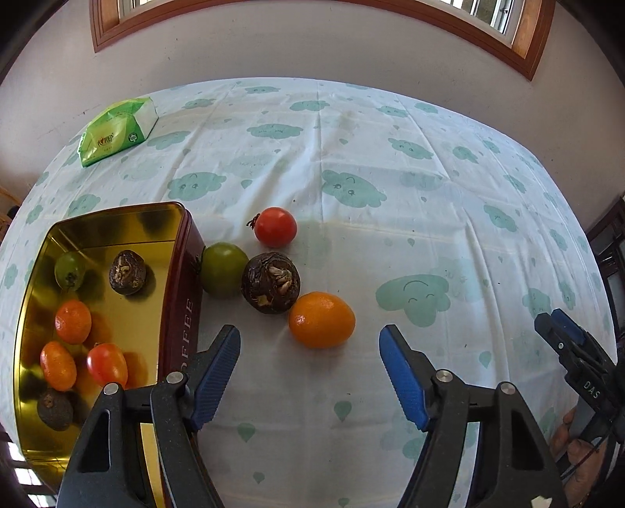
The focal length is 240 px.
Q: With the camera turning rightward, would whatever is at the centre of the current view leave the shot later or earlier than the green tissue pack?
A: Later
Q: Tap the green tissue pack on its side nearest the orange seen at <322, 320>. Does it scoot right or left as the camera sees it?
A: Left
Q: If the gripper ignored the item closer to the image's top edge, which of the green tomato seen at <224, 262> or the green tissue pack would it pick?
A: The green tomato
